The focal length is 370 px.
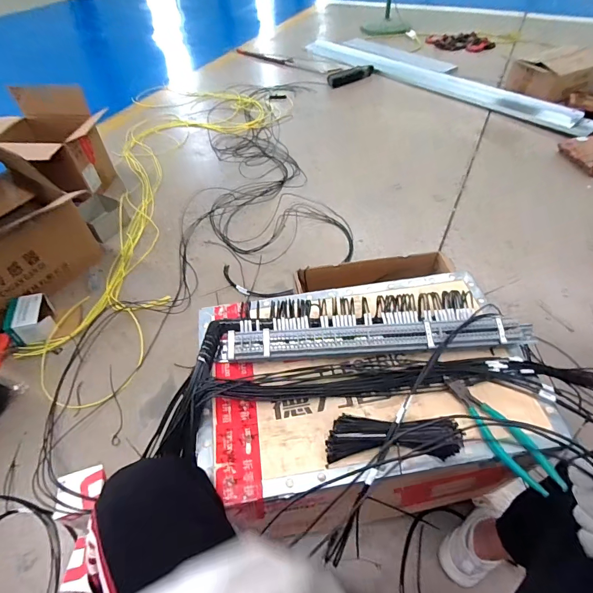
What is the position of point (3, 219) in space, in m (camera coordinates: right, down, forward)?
(-1.058, -0.278, 1.338)

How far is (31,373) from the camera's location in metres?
1.076

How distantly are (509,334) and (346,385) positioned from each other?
0.857ft

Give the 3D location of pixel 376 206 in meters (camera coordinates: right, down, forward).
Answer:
(0.335, -0.377, 1.548)

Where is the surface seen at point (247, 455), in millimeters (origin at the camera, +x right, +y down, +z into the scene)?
(-67, 218, 509)

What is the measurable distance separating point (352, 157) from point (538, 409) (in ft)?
5.443

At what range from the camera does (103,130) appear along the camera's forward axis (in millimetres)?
2204

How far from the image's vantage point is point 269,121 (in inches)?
85.67

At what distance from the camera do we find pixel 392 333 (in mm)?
575

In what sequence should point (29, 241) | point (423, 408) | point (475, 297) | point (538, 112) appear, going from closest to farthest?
point (423, 408) < point (475, 297) < point (29, 241) < point (538, 112)

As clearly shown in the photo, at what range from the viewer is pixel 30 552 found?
0.775 m

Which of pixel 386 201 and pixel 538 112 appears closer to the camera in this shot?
pixel 386 201

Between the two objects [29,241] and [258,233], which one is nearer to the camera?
[29,241]

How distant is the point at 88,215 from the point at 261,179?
0.765 metres

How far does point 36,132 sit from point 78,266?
0.785 m

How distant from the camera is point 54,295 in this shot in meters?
1.267

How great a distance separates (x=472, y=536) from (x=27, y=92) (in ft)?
6.996

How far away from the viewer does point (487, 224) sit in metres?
1.429

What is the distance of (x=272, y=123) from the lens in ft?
7.062

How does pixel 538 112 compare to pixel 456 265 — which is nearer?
pixel 456 265

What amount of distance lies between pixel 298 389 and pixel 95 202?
147.7 cm

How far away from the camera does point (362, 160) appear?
6.289 feet

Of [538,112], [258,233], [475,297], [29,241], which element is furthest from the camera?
[538,112]
